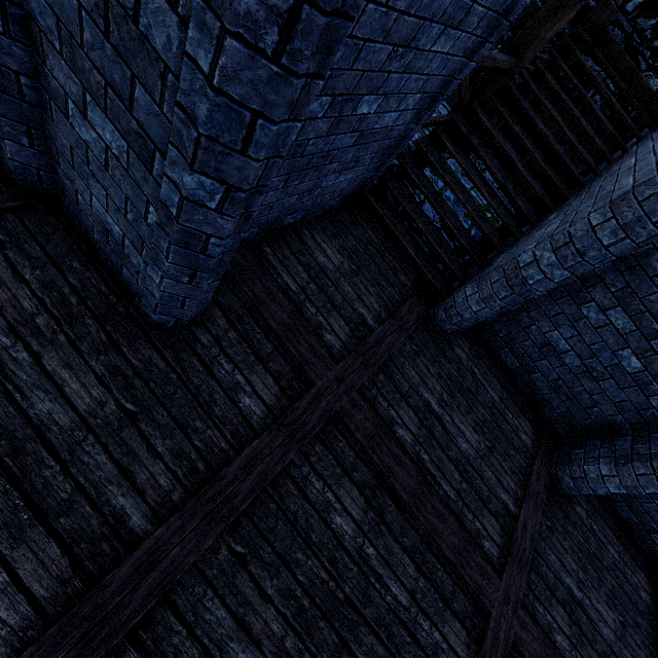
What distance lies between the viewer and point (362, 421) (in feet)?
11.5

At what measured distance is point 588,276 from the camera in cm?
410

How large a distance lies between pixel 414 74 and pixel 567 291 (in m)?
3.28

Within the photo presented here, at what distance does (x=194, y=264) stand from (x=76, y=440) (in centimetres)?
148

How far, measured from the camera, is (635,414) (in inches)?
178

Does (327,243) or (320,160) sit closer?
(320,160)

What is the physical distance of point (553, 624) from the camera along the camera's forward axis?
150 inches

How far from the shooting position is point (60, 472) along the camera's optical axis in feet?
7.06

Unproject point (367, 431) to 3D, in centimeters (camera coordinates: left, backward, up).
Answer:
(-41, -348, -108)

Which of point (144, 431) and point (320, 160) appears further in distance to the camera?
point (320, 160)

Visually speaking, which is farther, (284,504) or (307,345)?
(307,345)

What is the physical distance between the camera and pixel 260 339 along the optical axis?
10.8 ft

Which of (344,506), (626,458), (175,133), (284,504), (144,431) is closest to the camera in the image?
(175,133)

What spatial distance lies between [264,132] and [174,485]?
2.42 meters

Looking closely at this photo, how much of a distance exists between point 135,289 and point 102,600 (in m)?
2.08

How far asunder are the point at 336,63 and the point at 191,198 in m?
1.36

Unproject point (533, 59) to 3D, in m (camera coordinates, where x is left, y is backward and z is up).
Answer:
(-3.37, -5.43, 4.46)

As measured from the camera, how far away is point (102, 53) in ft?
4.80

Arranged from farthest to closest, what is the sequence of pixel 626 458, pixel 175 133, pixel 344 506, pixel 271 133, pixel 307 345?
pixel 626 458 > pixel 307 345 > pixel 344 506 > pixel 175 133 > pixel 271 133

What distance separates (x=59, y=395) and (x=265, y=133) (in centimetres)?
228

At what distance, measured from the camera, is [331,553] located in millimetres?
2836

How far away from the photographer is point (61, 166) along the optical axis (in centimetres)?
237

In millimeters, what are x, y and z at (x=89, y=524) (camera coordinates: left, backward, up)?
(1544, -2125, -1265)
